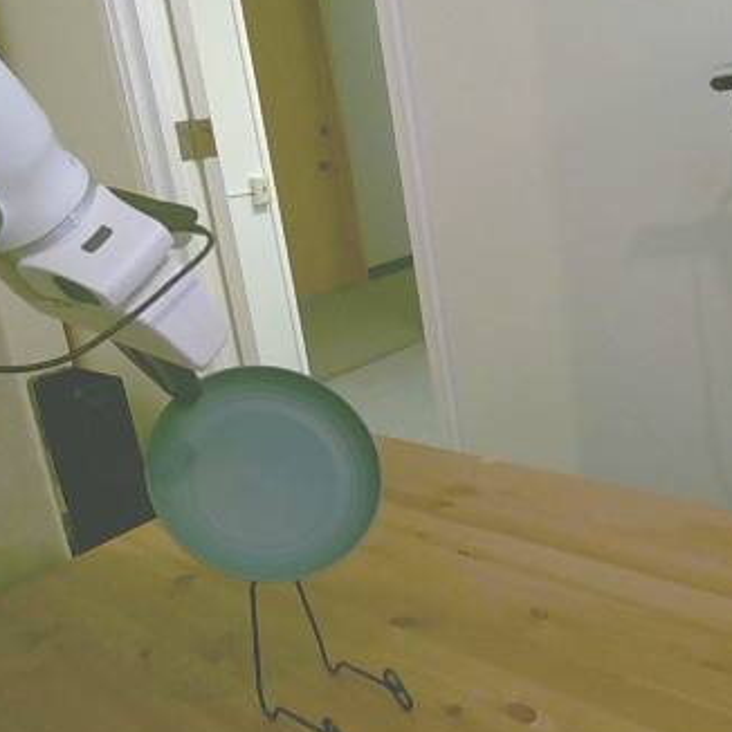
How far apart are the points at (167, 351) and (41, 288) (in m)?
0.089
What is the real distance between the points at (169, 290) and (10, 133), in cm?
13.0
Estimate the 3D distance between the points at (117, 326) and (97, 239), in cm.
8.6
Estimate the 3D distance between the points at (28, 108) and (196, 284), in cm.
14.4
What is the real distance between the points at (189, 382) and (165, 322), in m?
0.154
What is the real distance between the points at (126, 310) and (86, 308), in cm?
8.7
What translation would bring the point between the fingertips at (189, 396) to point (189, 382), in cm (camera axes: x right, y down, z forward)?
0.7, -1.2, -2.0
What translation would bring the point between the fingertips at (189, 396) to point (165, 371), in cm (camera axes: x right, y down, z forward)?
-0.2, -2.3, -5.2
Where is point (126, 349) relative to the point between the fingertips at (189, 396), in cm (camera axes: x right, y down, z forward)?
-3.2, -4.1, -5.3
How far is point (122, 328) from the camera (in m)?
0.626
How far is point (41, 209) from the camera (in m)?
0.545
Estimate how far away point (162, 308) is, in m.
0.574
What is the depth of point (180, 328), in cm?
58.6
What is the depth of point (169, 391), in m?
0.721
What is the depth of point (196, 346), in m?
0.599
